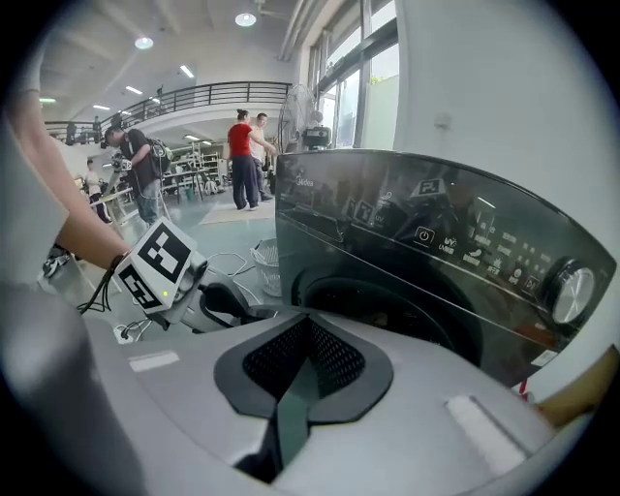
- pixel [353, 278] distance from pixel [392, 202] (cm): 12.2
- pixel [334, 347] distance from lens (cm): 7.8
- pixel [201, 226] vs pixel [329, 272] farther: pixel [201, 226]
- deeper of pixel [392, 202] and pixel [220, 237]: pixel [220, 237]
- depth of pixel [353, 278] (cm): 21.3
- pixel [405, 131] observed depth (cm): 77.3
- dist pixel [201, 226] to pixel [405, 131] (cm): 264.7
